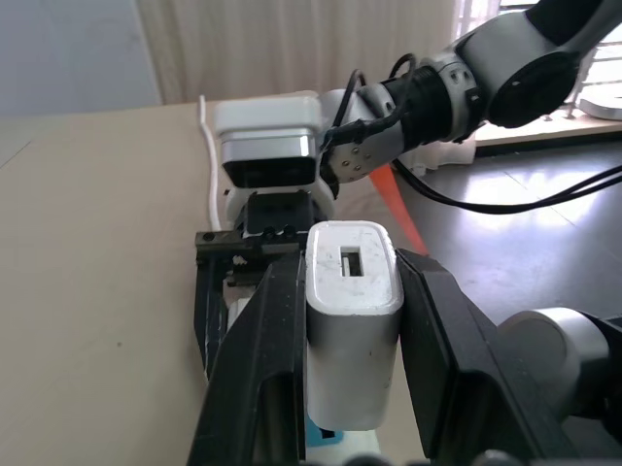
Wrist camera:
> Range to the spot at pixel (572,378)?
Roughly 31.4 centimeters.
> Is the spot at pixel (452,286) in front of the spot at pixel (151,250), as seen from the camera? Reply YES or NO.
YES
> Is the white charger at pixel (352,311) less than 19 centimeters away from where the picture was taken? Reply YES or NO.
YES
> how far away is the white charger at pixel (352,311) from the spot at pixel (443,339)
approx 2.2 centimeters
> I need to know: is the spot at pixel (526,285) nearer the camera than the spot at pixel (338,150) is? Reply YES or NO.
NO
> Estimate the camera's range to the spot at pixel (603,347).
I'd say 32.2 centimeters.
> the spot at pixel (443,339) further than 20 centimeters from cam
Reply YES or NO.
NO
